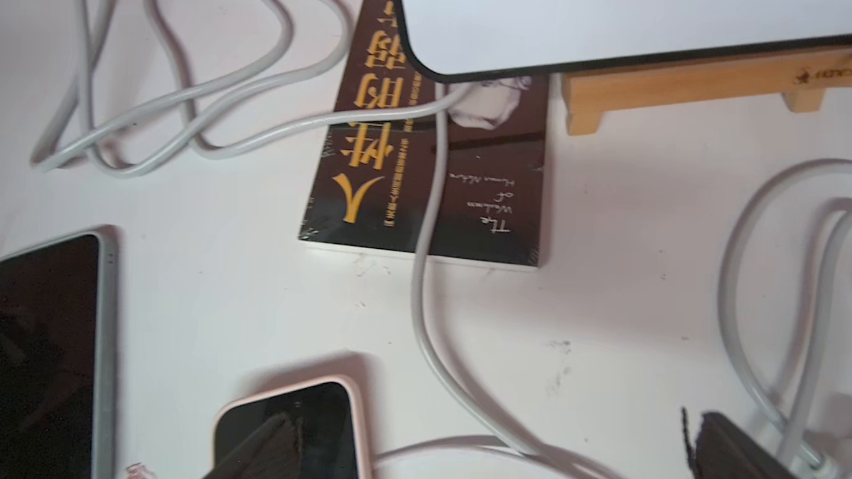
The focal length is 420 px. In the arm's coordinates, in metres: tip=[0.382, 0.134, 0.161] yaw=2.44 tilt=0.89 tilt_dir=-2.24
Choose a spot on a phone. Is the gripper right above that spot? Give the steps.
Phone: at (33, 466)
Spot straight below the gripper: (502, 422)
Gap right in the picture ≈ -0.245 m
Gap up in the picture ≈ -0.021 m
Picture right, in the arm's axes = (cos(yaw), sin(yaw)) = (cos(2.44), sin(2.44)) = (-0.764, 0.645)
Picture up, in the arm's axes = (-sin(yaw), cos(yaw)) = (-0.645, -0.764)
Move = gap right * picture right + gap up * picture up = -0.245 * (-0.764, 0.645) + (-0.021) * (-0.645, -0.764) = (0.201, -0.142) m
Target = tip + move = (0.382, 0.134) + (0.201, -0.142) = (0.583, -0.008) m
Length of the move = sqrt(0.201^2 + (-0.142)^2) = 0.246 m
Lined up (within 0.02 m)? 0.246 >= 0.02, so no
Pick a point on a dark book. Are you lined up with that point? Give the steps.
Dark book: at (369, 191)
Spot straight below the gripper: (502, 422)
Gap right in the picture ≈ -0.082 m
Gap up in the picture ≈ 0.122 m
Picture right, in the arm's axes = (cos(yaw), sin(yaw)) = (cos(2.44), sin(2.44)) = (-0.764, 0.645)
Picture up, in the arm's axes = (-sin(yaw), cos(yaw)) = (-0.645, -0.764)
Move = gap right * picture right + gap up * picture up = -0.082 * (-0.764, 0.645) + 0.122 * (-0.645, -0.764) = (-0.016, -0.146) m
Target = tip + move = (0.382, 0.134) + (-0.016, -0.146) = (0.366, -0.012) m
Length of the move = sqrt((-0.016)^2 + (-0.146)^2) = 0.147 m
Lined up (within 0.02 m)? 0.147 >= 0.02, so no
